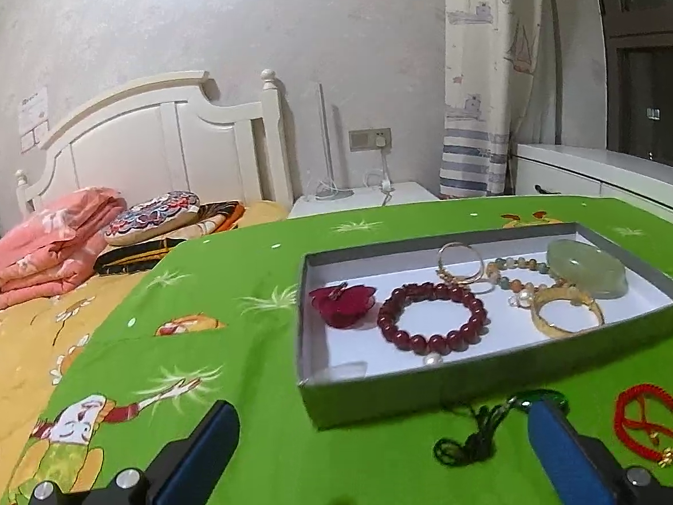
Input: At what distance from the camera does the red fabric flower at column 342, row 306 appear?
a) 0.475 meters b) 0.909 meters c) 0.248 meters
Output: c
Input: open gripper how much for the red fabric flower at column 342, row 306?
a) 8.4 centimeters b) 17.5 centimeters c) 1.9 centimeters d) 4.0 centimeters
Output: d
